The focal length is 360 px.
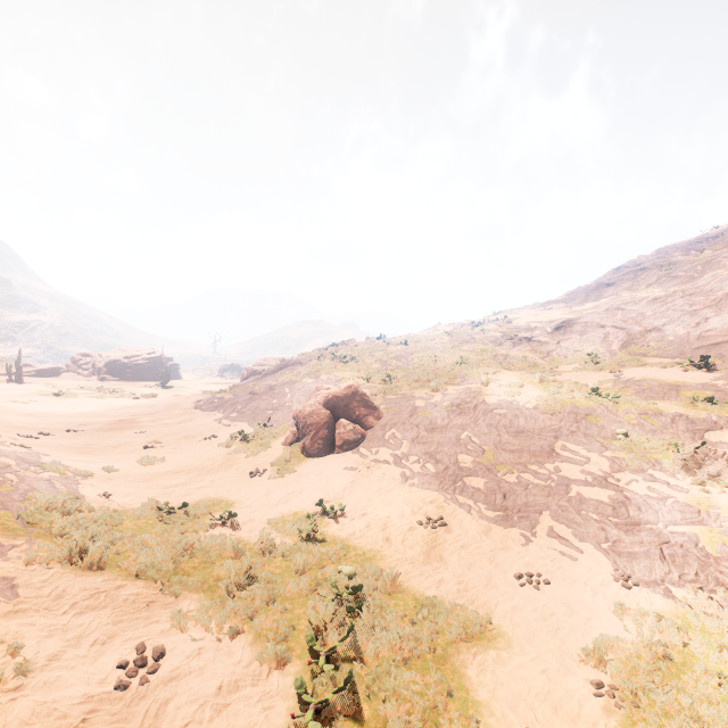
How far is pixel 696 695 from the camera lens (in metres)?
4.89

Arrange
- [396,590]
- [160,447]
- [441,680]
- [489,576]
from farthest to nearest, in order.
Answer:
[160,447] → [489,576] → [396,590] → [441,680]

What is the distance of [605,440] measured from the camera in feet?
36.7

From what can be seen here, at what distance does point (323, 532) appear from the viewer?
9.28 m

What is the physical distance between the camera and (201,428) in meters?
20.6

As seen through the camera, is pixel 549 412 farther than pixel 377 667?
Yes

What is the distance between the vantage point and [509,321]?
26.2m

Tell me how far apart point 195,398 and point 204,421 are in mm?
9159

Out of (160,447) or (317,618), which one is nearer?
(317,618)

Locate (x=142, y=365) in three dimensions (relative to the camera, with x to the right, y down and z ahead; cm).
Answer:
(-3351, 26, 5512)

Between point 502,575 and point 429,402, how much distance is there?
870cm

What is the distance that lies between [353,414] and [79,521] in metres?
9.72

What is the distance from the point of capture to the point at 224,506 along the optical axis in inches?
421

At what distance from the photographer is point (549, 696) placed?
5.01 m

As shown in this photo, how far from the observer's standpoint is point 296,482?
12453 millimetres

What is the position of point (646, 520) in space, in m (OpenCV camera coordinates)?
(6.43, 3.56, 8.28)

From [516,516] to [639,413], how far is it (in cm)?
592

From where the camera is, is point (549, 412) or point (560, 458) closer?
point (560, 458)

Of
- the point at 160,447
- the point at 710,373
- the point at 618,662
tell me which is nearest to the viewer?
the point at 618,662

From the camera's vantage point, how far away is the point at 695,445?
33.7 feet

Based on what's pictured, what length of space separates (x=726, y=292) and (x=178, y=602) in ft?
90.1

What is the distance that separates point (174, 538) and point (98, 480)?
15.2 feet

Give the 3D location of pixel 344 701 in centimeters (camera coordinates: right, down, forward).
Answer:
(-25, 428, 462)
